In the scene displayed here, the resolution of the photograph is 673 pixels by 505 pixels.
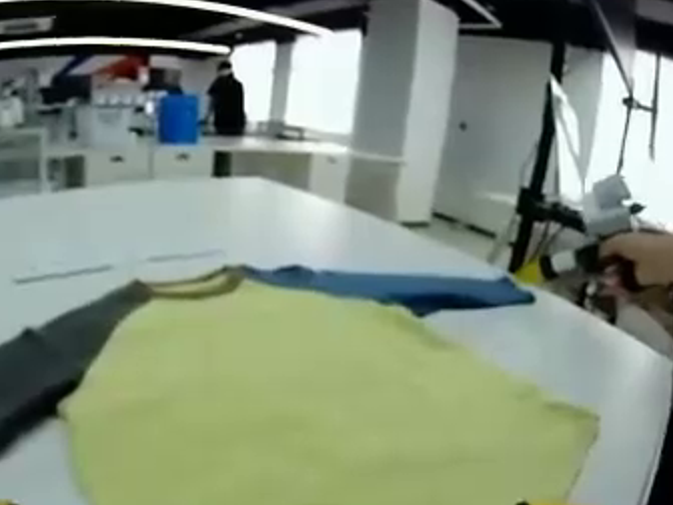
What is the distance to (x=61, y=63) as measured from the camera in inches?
200.45

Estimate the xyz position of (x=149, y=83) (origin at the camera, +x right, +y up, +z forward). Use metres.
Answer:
(-2.295, 2.301, 4.852)

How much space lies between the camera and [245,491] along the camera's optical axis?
20.0cm

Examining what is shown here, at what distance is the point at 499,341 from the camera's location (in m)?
0.45

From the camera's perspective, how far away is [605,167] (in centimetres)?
397.4

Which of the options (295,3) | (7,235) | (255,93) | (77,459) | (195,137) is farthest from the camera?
(255,93)

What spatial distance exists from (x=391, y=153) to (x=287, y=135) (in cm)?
118.5

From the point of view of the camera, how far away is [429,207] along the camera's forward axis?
4.95 meters

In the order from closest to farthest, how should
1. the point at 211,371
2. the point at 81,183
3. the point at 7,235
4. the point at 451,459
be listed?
the point at 451,459 → the point at 211,371 → the point at 7,235 → the point at 81,183

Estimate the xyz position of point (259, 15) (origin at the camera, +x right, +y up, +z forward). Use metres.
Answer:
(-0.916, 3.386, 5.263)

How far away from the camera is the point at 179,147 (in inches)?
94.02

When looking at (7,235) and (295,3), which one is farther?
(295,3)

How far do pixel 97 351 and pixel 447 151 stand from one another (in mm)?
5479

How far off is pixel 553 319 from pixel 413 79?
165.84 inches

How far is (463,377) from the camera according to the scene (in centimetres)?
36.1

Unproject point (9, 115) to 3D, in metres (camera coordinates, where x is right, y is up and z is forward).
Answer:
(-4.156, 2.079, 4.215)

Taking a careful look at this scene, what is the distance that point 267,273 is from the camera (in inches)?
20.11

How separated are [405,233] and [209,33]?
675.1cm

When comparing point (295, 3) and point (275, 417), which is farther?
point (295, 3)

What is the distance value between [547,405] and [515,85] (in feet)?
17.19

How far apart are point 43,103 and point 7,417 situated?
621.4 centimetres

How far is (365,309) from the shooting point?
445 mm

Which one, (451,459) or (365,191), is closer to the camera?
(451,459)
